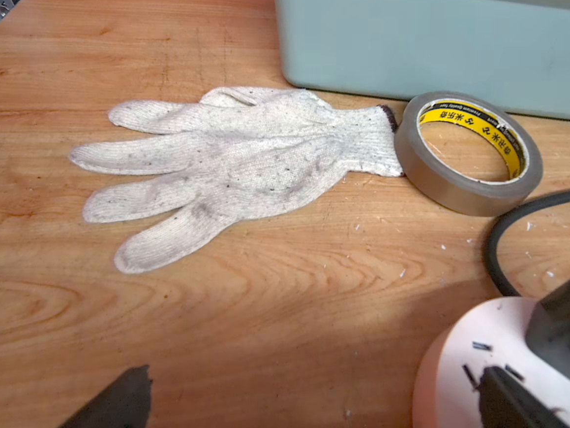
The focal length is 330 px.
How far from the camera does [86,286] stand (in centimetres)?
17.9

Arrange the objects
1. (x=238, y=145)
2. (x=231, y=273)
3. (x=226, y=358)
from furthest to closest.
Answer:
(x=238, y=145) > (x=231, y=273) > (x=226, y=358)

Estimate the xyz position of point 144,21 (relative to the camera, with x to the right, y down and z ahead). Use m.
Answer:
(-0.137, -0.179, 0.328)

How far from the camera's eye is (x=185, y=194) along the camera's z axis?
20.2cm

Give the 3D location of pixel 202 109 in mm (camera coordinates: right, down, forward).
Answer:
(-59, -72, 241)

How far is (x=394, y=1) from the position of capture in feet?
0.628

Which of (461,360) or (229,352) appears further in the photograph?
(229,352)

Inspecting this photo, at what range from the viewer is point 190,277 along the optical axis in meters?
0.183

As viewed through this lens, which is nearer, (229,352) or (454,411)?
(454,411)

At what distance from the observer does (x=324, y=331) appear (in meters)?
0.168

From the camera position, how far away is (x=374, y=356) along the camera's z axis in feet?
0.529

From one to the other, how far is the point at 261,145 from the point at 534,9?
18.7cm

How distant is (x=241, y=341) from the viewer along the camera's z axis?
165 millimetres

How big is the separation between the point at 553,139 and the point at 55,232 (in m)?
0.354

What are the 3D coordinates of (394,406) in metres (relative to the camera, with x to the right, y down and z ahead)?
(0.050, 0.081, 0.150)

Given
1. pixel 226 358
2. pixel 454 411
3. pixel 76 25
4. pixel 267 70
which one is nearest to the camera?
pixel 454 411

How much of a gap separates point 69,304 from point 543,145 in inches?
13.05

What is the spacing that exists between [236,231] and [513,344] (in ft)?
0.480

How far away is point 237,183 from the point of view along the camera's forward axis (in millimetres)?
206

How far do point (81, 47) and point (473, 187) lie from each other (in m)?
0.336

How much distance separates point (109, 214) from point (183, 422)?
0.112 m

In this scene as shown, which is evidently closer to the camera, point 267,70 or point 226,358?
point 226,358

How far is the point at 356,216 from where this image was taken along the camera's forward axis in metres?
0.205
